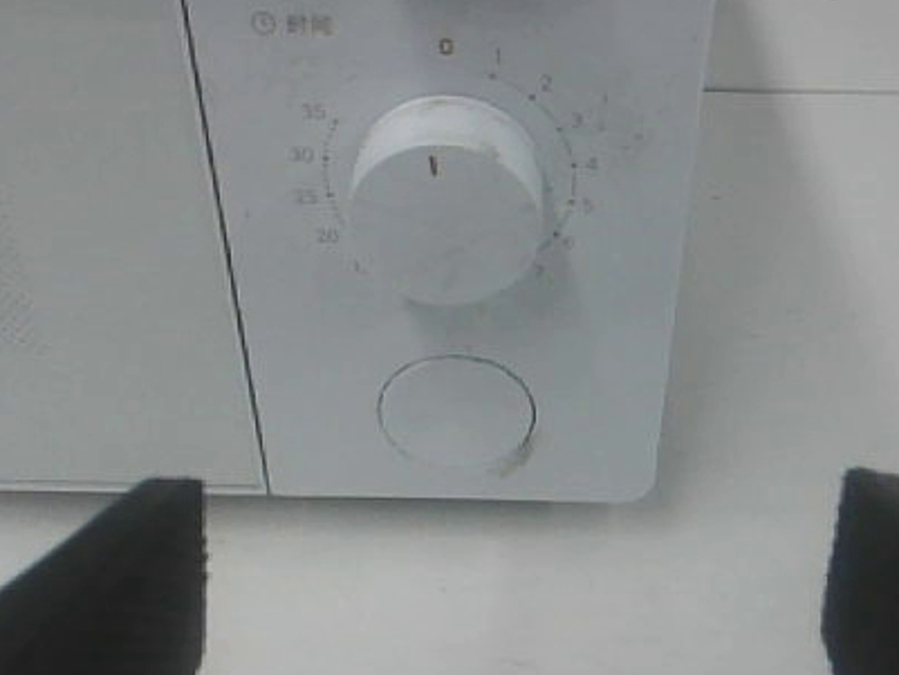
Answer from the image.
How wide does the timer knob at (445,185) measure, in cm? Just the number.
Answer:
3.5
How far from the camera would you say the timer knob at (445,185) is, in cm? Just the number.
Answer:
19.8
